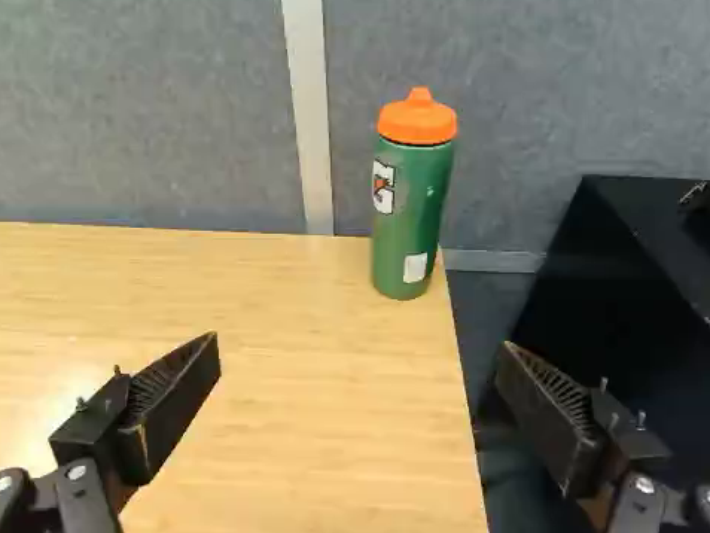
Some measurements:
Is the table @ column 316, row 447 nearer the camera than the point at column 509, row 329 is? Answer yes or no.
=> Yes
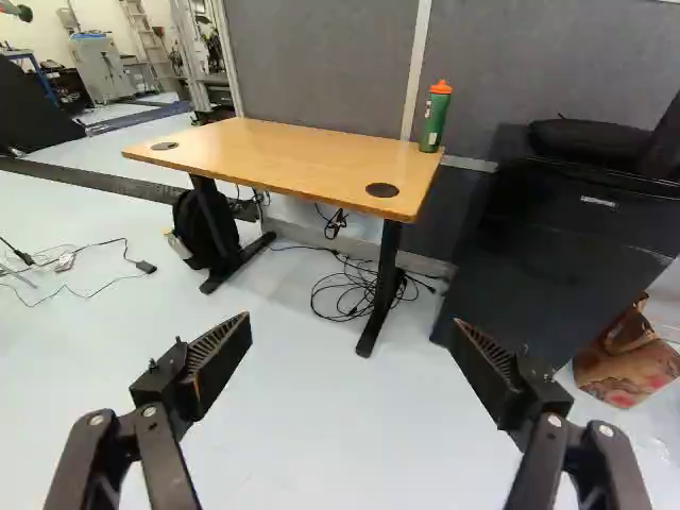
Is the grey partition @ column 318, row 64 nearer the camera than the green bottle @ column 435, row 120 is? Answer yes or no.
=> No
